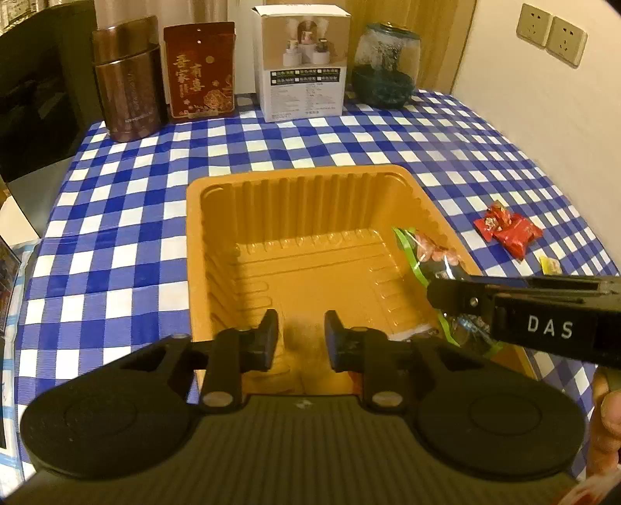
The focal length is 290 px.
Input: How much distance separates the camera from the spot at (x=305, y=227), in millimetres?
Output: approx. 285 millimetres
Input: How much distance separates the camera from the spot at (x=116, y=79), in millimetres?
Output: approx. 308 millimetres
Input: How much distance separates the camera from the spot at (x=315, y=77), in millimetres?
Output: approx. 399 millimetres
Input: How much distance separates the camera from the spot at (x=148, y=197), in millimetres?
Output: approx. 310 millimetres
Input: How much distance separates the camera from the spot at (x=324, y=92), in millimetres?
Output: approx. 424 millimetres
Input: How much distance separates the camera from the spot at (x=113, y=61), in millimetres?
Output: approx. 288 millimetres
